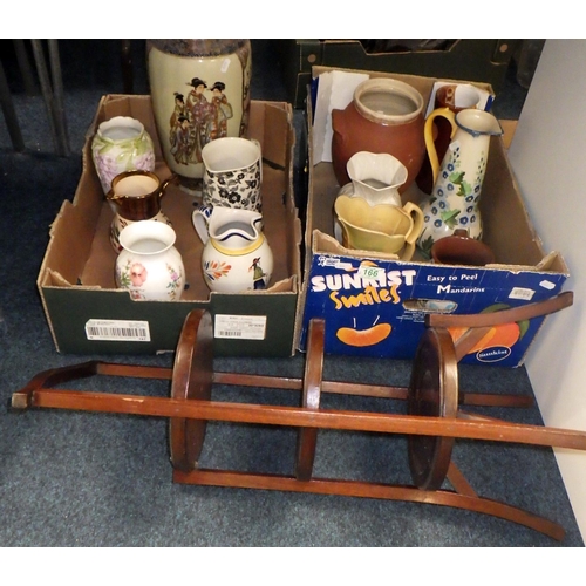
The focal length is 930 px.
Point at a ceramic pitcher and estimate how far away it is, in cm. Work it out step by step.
Pixel: (457, 176)
Endpoints: (428, 257), (472, 109)
Span in pixels = √((472 - 428)² + (257 - 109)²) = 154 px
True span ≈ 24.9 cm
Depth = focal length · true span / span in pixels = 930 · 24.9 / 154 = 150.4 cm
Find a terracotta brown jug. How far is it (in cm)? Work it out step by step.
Pixel: (380, 127)
Endpoints: (332, 155), (422, 101)
Span in pixels = √((422 - 332)² + (155 - 101)²) = 105 px
True span ≈ 17.6 cm
Depth = focal length · true span / span in pixels = 930 · 17.6 / 105 = 155.9 cm
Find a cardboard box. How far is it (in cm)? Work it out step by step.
Pixel: (423, 279)
Endpoints: (306, 279), (564, 263)
Span in pixels = √((564 - 306)² + (279 - 263)²) = 258 px
True span ≈ 39.5 cm
Depth = focal length · true span / span in pixels = 930 · 39.5 / 258 = 142.4 cm
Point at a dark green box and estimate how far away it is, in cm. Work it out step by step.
Pixel: (127, 318)
Endpoints: (45, 306), (295, 212)
Span in pixels = √((295 - 45)² + (306 - 212)²) = 267 px
True span ≈ 42.6 cm
Depth = focal length · true span / span in pixels = 930 · 42.6 / 267 = 148.4 cm
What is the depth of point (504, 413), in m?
1.469
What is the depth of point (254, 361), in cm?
151.8
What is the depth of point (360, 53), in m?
1.977
